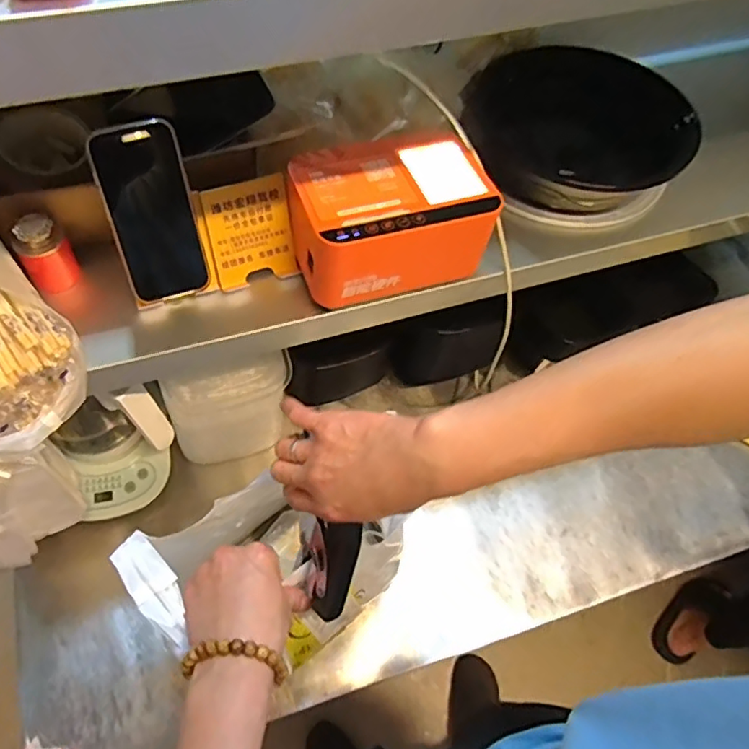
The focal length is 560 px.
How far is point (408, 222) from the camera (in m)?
0.479
